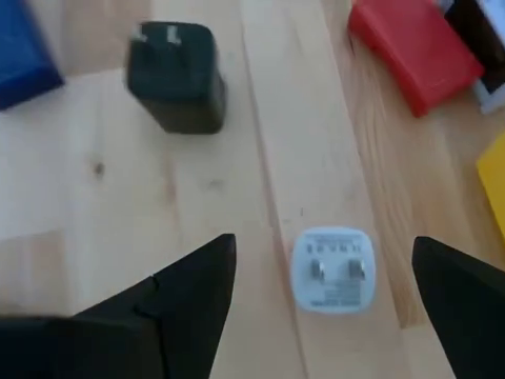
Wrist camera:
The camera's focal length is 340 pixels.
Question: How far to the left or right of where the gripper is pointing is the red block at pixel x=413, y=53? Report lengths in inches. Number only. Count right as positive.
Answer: +1.7

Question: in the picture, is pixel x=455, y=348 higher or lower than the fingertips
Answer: lower

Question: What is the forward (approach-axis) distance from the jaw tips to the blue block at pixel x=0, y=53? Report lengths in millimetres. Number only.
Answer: 64

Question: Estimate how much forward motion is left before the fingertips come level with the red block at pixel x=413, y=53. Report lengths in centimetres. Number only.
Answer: 7.4

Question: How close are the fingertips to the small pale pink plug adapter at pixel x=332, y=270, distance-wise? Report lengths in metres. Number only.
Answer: 0.014

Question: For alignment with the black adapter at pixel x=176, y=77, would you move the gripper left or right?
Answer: left

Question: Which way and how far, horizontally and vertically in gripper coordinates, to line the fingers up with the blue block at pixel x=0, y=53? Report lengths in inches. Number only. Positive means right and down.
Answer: (-5.5, -2.4)

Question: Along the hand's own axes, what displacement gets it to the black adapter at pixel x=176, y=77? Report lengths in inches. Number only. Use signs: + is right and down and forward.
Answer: (-2.1, -2.0, +1.4)

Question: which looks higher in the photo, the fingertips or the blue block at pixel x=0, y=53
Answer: the blue block at pixel x=0, y=53

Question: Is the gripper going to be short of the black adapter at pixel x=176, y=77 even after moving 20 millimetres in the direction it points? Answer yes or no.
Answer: yes

